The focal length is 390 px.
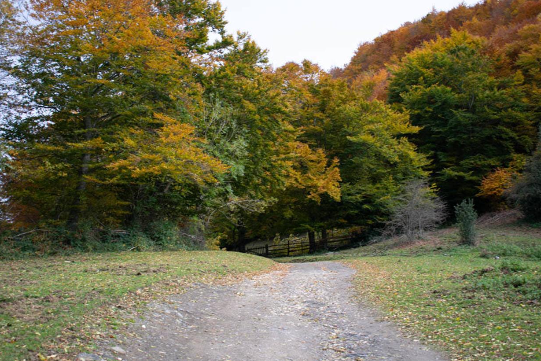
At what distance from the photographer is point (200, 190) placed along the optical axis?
2022 cm

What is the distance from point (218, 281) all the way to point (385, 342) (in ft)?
20.7

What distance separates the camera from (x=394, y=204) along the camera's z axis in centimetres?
2495

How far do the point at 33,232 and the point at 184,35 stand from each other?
35.8 ft

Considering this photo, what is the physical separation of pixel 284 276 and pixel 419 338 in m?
8.62

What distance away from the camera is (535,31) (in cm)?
3401

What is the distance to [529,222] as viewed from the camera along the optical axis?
21.8m

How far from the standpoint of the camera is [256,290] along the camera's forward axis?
455 inches

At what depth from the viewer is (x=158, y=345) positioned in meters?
6.30

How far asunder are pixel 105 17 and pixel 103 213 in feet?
29.1

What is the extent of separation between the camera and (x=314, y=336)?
7.41 m

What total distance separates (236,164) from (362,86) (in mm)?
21314

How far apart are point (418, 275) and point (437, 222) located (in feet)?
53.8

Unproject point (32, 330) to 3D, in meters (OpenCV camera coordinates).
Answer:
(-3.32, 2.10, 5.52)

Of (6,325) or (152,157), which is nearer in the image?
(6,325)

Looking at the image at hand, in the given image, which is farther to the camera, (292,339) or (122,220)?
(122,220)

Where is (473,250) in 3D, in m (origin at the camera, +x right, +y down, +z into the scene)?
(8.81, 3.02, 16.96)

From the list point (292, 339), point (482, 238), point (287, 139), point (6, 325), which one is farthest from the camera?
point (287, 139)

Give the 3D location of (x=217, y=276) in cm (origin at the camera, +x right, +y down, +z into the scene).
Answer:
(-171, 308, 1269)

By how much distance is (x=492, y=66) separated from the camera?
113 feet

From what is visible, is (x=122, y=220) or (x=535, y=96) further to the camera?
(x=535, y=96)

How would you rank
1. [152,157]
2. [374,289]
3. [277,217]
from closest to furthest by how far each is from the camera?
[374,289] < [152,157] < [277,217]

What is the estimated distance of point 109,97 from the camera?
15.9 m
